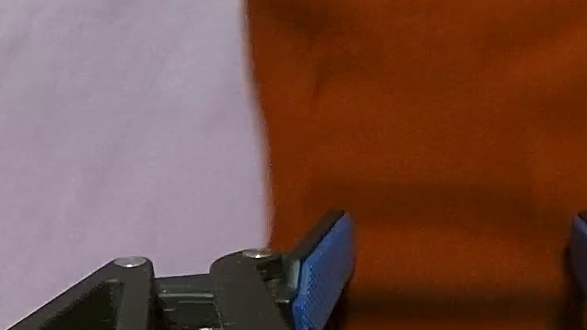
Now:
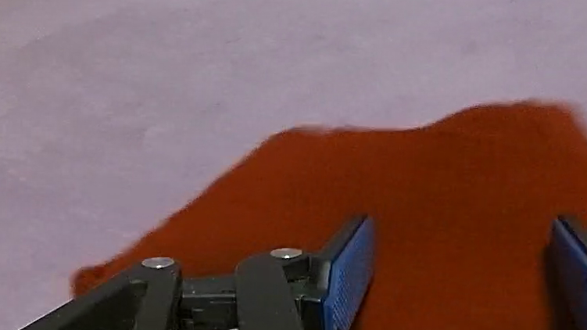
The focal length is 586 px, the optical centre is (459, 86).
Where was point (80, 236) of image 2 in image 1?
out of view
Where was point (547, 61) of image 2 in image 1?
out of view
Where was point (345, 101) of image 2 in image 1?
out of view
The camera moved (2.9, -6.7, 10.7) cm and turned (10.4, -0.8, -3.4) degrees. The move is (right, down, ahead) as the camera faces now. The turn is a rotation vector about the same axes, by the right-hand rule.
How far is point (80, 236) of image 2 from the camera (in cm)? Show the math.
In image 1: out of view, so can't triangulate
Depth by eye ≈ 17.1 cm
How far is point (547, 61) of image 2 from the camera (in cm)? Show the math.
In image 1: out of view, so can't triangulate
Depth by eye ≈ 25.0 cm
